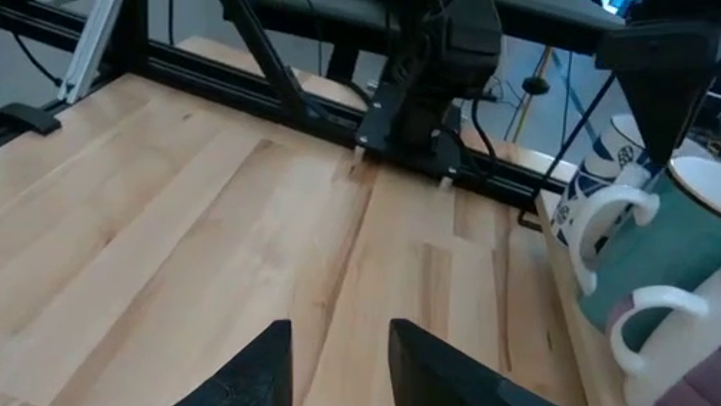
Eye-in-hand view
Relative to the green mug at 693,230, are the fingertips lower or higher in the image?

In the image, the fingertips appear lower than the green mug at 693,230.

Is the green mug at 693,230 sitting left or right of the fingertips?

Looks like right.

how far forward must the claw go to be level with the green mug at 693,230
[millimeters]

182 mm more.

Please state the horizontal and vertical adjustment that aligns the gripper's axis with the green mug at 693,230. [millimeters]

The gripper should go 236 mm to the right and 31 mm down.

